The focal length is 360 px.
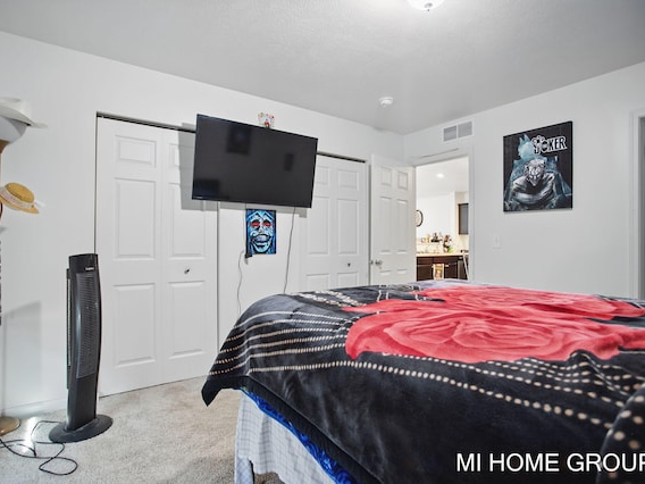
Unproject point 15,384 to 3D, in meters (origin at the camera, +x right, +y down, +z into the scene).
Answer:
(-1.98, 0.92, 2.26)

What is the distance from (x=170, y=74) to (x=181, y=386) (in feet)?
8.21

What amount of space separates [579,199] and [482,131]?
115 centimetres

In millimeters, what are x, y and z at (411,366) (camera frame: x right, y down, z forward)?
(196, 275, 803)

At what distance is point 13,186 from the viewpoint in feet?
6.59

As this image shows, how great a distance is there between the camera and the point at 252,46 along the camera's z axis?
2.47m

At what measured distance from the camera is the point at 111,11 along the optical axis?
6.83 feet

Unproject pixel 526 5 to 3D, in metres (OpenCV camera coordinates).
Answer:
(1.14, -1.32, 2.05)

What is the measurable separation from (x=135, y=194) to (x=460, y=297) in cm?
244

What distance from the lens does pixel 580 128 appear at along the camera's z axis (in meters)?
3.07

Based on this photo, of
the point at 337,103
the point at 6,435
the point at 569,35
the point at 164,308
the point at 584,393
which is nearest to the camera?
the point at 584,393

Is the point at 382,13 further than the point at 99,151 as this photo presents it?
No

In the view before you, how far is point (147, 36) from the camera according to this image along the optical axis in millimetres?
2340

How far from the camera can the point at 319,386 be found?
0.97m

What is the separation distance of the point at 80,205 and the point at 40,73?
909 mm

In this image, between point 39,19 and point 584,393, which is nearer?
point 584,393

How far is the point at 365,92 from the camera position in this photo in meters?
3.24

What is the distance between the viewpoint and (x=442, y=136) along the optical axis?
4.09 meters

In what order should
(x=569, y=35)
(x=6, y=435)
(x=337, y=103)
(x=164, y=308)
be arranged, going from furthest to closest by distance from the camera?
(x=337, y=103)
(x=164, y=308)
(x=569, y=35)
(x=6, y=435)

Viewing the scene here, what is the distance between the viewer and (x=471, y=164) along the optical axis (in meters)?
3.83

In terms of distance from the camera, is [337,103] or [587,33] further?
[337,103]

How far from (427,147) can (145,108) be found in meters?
2.99

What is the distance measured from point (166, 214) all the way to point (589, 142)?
11.5 ft
